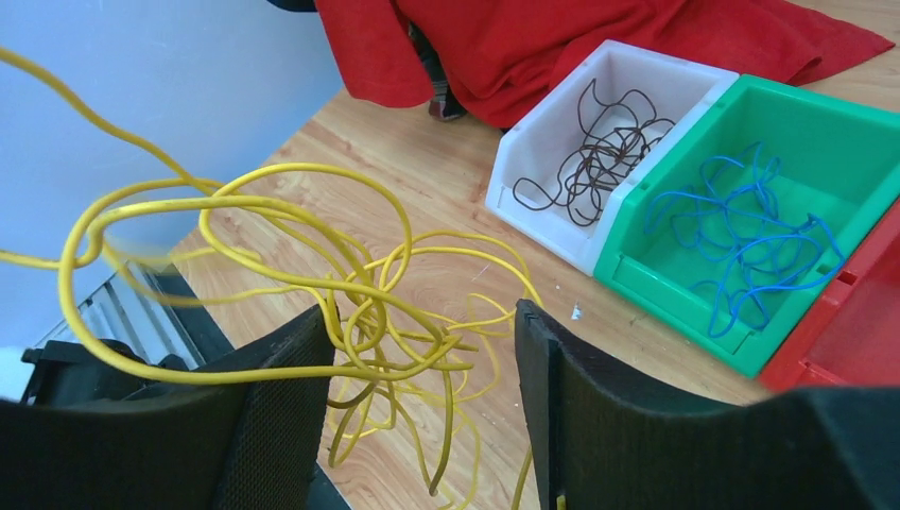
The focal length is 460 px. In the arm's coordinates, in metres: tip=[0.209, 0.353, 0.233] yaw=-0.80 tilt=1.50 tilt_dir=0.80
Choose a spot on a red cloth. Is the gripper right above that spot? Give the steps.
Red cloth: pixel (511, 45)
Spot straight below the gripper: (540, 455)
Offset right in the image ≈ 0.028 m (measured parallel to the ground, though from here the point appears left of the landing spot)
Offset up in the image ≈ 0.339 m
Image right, in the arm's axes = (cos(yaw), sin(yaw)) = (cos(-0.80), sin(-0.80)) = (0.697, -0.717)
Image up, in the arm's axes = (-sin(yaw), cos(yaw)) = (0.717, 0.697)
Move = offset right · image right + offset up · image up = 0.028 · (0.697, -0.717) + 0.339 · (0.717, 0.697) = (0.263, 0.216) m
Goal = tip + move = (0.209, 0.353) + (0.263, 0.216) = (0.472, 0.569) m
Distance to move = √(0.263² + 0.216²) = 0.340 m
Lined up (within 0.02 m)? 0.340 ≥ 0.02, so no
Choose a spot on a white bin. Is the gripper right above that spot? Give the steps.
White bin: pixel (682, 85)
Spot straight below the gripper: (540, 455)
Offset right in the image ≈ 0.156 m
Offset up in the image ≈ 0.253 m
Image right, in the arm's axes = (cos(yaw), sin(yaw)) = (cos(-0.80), sin(-0.80)) = (0.697, -0.717)
Image up, in the arm's axes = (-sin(yaw), cos(yaw)) = (0.717, 0.697)
Move = offset right · image right + offset up · image up = 0.156 · (0.697, -0.717) + 0.253 · (0.717, 0.697) = (0.290, 0.064) m
Goal = tip + move = (0.209, 0.353) + (0.290, 0.064) = (0.499, 0.417) m
Distance to move = √(0.290² + 0.064²) = 0.297 m
Lined up (within 0.02 m)? 0.297 ≥ 0.02, so no
